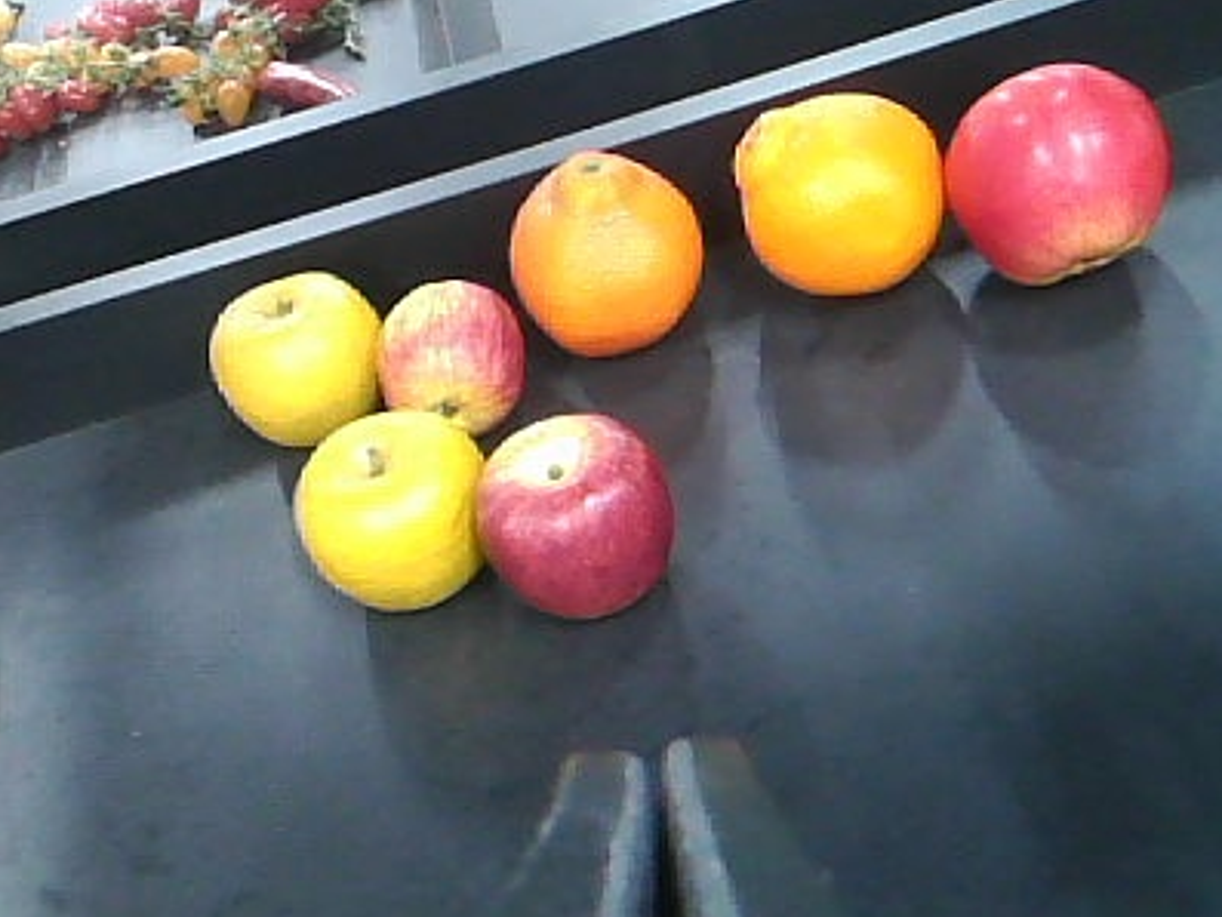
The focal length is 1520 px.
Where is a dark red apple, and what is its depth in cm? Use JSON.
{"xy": [1060, 158], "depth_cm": 63.9}
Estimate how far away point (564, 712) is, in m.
0.582
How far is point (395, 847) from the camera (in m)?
0.555
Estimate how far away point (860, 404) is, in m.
0.671
